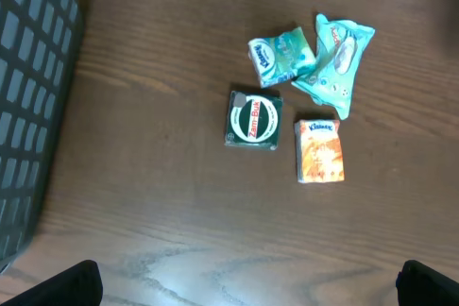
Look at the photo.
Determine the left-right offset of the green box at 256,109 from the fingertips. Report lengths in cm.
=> right by 1.1
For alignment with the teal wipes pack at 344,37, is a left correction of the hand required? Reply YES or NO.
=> NO
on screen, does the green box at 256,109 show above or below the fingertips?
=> above
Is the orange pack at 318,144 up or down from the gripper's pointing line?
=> down
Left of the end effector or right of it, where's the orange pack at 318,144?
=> right
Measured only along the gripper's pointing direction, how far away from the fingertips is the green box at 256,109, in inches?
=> 11.3
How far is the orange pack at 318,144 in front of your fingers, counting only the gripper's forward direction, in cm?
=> 26.3
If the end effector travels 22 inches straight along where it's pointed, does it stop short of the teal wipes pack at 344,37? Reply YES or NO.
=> NO
